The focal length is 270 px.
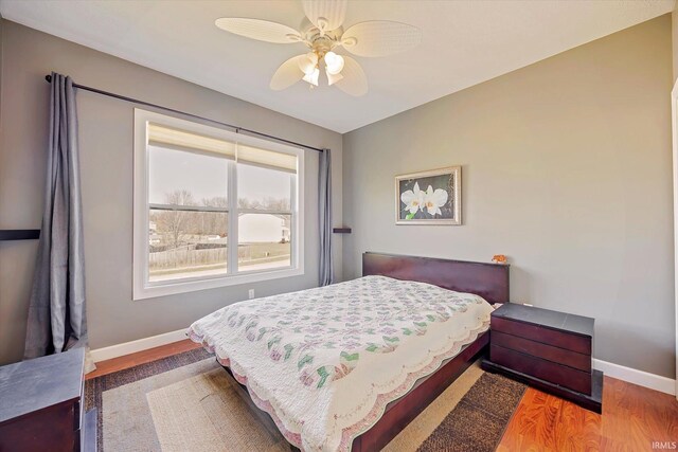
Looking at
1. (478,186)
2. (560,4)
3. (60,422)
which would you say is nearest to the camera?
(60,422)

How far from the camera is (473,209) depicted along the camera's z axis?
3.06m

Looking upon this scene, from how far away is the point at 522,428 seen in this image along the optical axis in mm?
1678

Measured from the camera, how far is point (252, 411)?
5.90 ft

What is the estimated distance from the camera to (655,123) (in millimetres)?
2086

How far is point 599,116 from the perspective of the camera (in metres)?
2.31

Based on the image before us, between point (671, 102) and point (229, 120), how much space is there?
3.97 meters

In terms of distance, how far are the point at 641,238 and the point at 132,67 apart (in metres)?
4.67

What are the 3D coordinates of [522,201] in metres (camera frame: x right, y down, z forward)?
(1.81, -0.24, 2.71)

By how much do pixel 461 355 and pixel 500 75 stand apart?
108 inches

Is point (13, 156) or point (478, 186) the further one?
point (478, 186)

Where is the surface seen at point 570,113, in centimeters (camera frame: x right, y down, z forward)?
(206, -100, 245)

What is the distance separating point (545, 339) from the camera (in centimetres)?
205

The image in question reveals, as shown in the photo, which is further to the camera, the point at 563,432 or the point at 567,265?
the point at 567,265

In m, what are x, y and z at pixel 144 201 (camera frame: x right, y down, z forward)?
(-1.94, -0.24, 2.73)

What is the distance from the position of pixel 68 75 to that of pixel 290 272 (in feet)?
9.79

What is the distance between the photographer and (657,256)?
2076 millimetres

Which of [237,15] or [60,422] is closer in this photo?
[60,422]

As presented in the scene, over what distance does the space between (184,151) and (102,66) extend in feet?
3.10

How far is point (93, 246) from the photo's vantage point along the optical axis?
245 cm

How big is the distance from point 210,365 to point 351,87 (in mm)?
2689

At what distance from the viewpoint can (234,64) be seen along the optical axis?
2.64 metres

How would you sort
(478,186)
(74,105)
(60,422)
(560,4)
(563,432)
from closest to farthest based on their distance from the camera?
1. (60,422)
2. (563,432)
3. (560,4)
4. (74,105)
5. (478,186)
